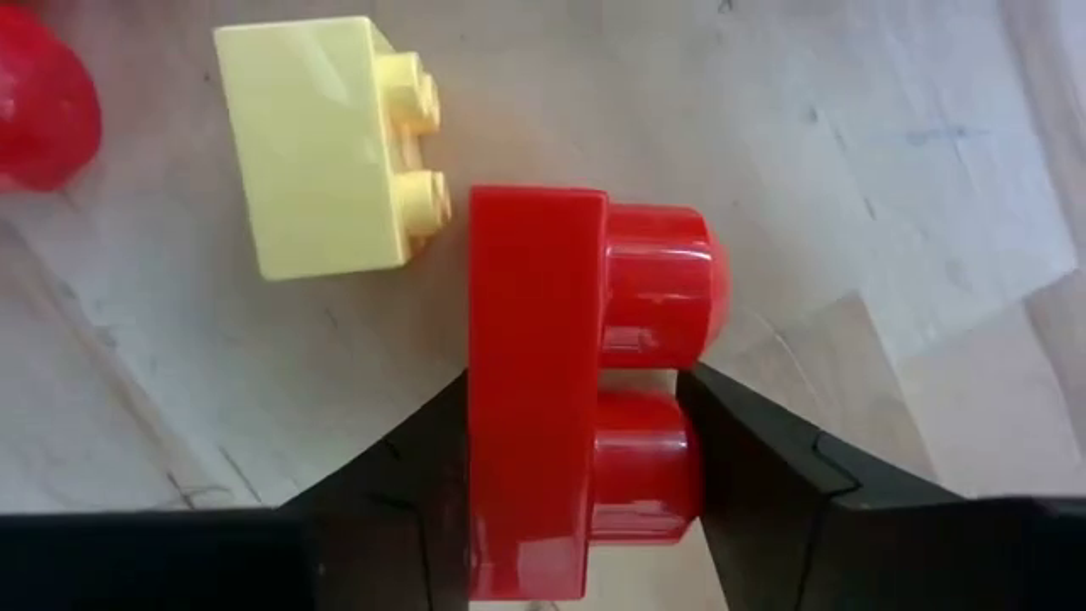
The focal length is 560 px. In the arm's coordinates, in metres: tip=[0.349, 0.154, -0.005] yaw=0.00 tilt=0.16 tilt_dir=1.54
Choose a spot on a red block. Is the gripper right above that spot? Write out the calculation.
Red block: pixel (560, 408)
Spot straight below the gripper: (593, 396)
Error right in the image: about -0.008 m
Error up in the image: about 0.009 m (measured in the arm's xy plane; from this camera angle, the point appears below the landing spot)
Image right, in the arm's axes = (cos(yaw), sin(yaw)) = (cos(0.00), sin(0.00)) = (1.000, 0.000)
Image up, in the arm's axes = (-sin(yaw), cos(yaw)) = (0.000, 1.000)
Move = error right * image right + error up * image up = -0.008 * (1.000, 0.000) + 0.009 * (0.000, 1.000) = (-0.008, 0.009) m
Target = tip + move = (0.349, 0.154) + (-0.008, 0.009) = (0.341, 0.163) m
Distance to move = sqrt((-0.008)^2 + 0.009^2) = 0.012 m
Lined up (within 0.02 m)? 0.012 < 0.02, so yes
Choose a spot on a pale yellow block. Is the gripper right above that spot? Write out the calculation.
Pale yellow block: pixel (331, 145)
Spot straight below the gripper: (593, 396)
Error right in the image: about -0.038 m
Error up in the image: about 0.045 m
Image right, in the arm's axes = (cos(yaw), sin(yaw)) = (cos(0.00), sin(0.00)) = (1.000, 0.000)
Image up, in the arm's axes = (-sin(yaw), cos(yaw)) = (0.000, 1.000)
Move = error right * image right + error up * image up = -0.038 * (1.000, 0.000) + 0.045 * (0.000, 1.000) = (-0.038, 0.045) m
Target = tip + move = (0.349, 0.154) + (-0.038, 0.045) = (0.311, 0.199) m
Distance to move = sqrt((-0.038)^2 + 0.045^2) = 0.059 m
Lined up (within 0.02 m)? 0.059 >= 0.02, so no
